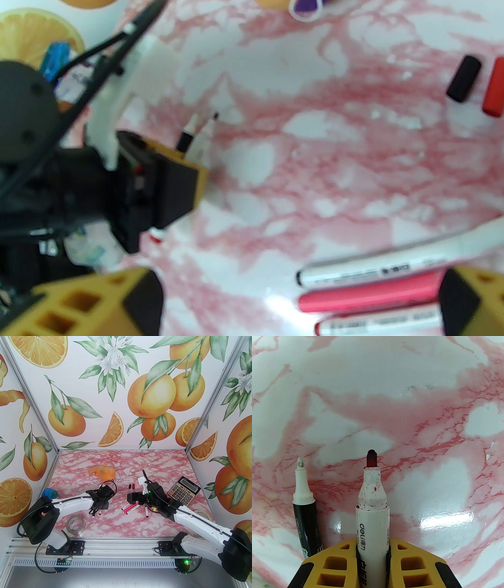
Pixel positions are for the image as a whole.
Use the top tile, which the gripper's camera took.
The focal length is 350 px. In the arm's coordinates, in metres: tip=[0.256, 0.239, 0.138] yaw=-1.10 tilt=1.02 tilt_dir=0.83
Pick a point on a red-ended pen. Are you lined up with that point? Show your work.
Red-ended pen: at (379, 322)
Going straight down, the gripper lands at: (409, 280)
Error right in the image ≈ -0.019 m
Error up in the image ≈ -0.025 m
Image right, in the arm's axes = (cos(yaw), sin(yaw)) = (cos(-1.10), sin(-1.10)) = (0.454, -0.891)
Image up, in the arm's axes = (-sin(yaw), cos(yaw)) = (0.891, 0.454)
Move = error right · image right + error up · image up = -0.019 · (0.454, -0.891) + (-0.025) · (0.891, 0.454) = (-0.031, 0.006) m
Target = tip + move = (0.256, 0.239) + (-0.031, 0.006) = (0.225, 0.245) m
Length of the move = √((-0.031)² + 0.006²) = 0.032 m
Lined up (within 0.02 m)? 0.032 ≥ 0.02, so no
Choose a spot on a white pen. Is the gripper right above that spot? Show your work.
White pen: at (401, 263)
Going straight down, the gripper lands at: (409, 280)
Error right in the image ≈ -0.004 m
Error up in the image ≈ 0.012 m
Image right, in the arm's axes = (cos(yaw), sin(yaw)) = (cos(-1.10), sin(-1.10)) = (0.454, -0.891)
Image up, in the arm's axes = (-sin(yaw), cos(yaw)) = (0.891, 0.454)
Move = error right · image right + error up · image up = -0.004 · (0.454, -0.891) + 0.012 · (0.891, 0.454) = (0.009, 0.009) m
Target = tip + move = (0.256, 0.239) + (0.009, 0.009) = (0.265, 0.248) m
Length of the move = √(0.009² + 0.009²) = 0.013 m
Lined up (within 0.02 m)? 0.013 < 0.02, so yes
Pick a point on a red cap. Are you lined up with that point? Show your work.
Red cap: at (498, 87)
Going straight down, the gripper lands at: (409, 280)
Error right in the image ≈ 0.075 m
Error up in the image ≈ 0.109 m
Image right, in the arm's axes = (cos(yaw), sin(yaw)) = (cos(-1.10), sin(-1.10)) = (0.454, -0.891)
Image up, in the arm's axes = (-sin(yaw), cos(yaw)) = (0.891, 0.454)
Move = error right · image right + error up · image up = 0.075 · (0.454, -0.891) + 0.109 · (0.891, 0.454) = (0.131, -0.017) m
Target = tip + move = (0.256, 0.239) + (0.131, -0.017) = (0.387, 0.222) m
Length of the move = √(0.131² + (-0.017)²) = 0.132 m
Lined up (within 0.02 m)? 0.132 ≥ 0.02, so no
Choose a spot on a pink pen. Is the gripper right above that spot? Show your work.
Pink pen: at (369, 294)
Going straight down, the gripper lands at: (409, 280)
Error right in the image ≈ -0.026 m
Error up in the image ≈ -0.006 m
Image right, in the arm's axes = (cos(yaw), sin(yaw)) = (cos(-1.10), sin(-1.10)) = (0.454, -0.891)
Image up, in the arm's axes = (-sin(yaw), cos(yaw)) = (0.891, 0.454)
Move = error right · image right + error up · image up = -0.026 · (0.454, -0.891) + (-0.006) · (0.891, 0.454) = (-0.017, 0.020) m
Target = tip + move = (0.256, 0.239) + (-0.017, 0.020) = (0.239, 0.259) m
Length of the move = √((-0.017)² + 0.020²) = 0.026 m
Lined up (within 0.02 m)? 0.026 ≥ 0.02, so no
